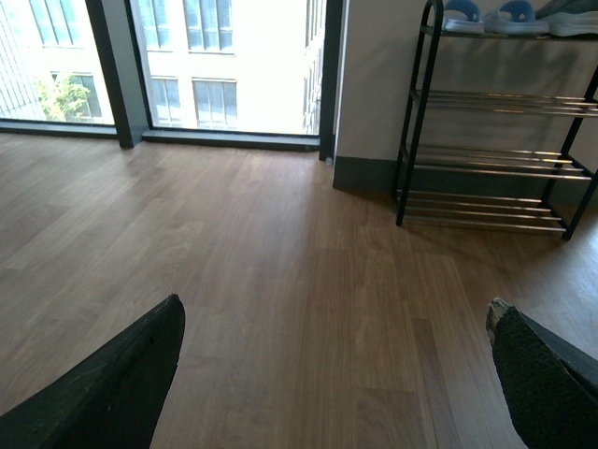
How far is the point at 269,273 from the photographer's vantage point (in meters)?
0.860

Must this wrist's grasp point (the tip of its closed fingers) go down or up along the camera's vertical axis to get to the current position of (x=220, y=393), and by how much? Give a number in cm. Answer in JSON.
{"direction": "down", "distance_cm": 24.9}

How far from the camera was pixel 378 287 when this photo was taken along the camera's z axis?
2.685 feet

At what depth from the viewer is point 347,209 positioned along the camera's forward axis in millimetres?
1099

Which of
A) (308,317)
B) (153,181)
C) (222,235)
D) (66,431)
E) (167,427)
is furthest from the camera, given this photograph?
(153,181)

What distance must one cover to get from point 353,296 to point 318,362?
182 mm

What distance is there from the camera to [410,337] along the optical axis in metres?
0.703

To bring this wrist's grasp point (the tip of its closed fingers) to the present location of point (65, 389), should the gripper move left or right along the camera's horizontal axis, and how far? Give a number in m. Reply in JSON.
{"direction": "left", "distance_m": 0.051}

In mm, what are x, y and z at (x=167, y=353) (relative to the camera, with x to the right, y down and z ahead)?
(-31, 30, 89)

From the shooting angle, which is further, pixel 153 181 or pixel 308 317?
pixel 153 181

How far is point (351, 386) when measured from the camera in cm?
62.2

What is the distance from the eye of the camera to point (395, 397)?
60.5 cm

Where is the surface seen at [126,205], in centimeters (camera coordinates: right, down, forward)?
(-52.0, -7.3, 112.5)

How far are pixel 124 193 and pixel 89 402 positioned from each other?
1.248m

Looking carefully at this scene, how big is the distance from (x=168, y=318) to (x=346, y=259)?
32.53 inches

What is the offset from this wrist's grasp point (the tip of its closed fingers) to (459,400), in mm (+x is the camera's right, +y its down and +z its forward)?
(251, 256, 498)

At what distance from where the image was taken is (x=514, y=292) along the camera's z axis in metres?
0.805

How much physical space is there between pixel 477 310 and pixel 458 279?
0.095m

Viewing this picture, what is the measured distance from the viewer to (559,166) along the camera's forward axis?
40.61 inches

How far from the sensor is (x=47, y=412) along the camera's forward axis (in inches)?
2.41

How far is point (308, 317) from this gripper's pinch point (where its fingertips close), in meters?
0.663

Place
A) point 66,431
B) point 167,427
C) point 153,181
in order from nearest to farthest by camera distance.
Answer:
point 66,431, point 167,427, point 153,181

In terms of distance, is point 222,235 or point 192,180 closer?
point 222,235

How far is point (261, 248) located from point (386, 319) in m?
0.359

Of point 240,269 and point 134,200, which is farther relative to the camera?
point 134,200

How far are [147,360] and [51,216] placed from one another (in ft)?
3.961

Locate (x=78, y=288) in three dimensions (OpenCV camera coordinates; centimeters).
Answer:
(-48.7, 13.0, 81.7)
